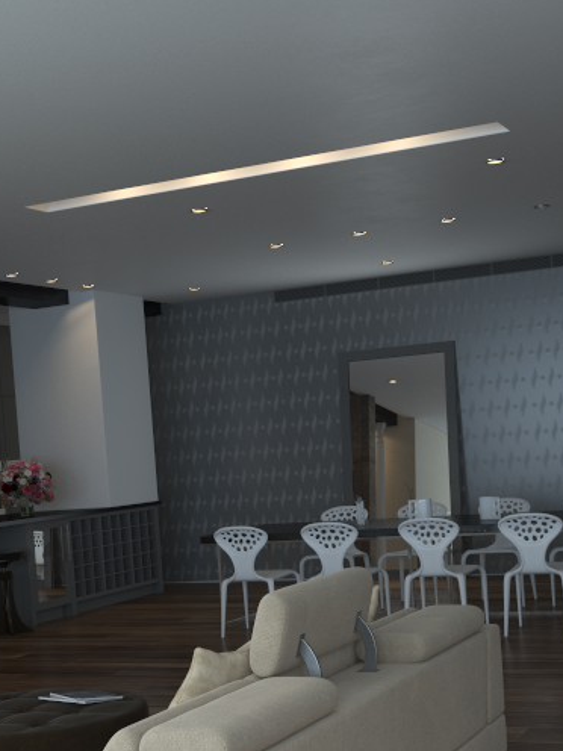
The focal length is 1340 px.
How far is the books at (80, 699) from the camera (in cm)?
579.4
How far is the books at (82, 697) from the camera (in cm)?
580.7
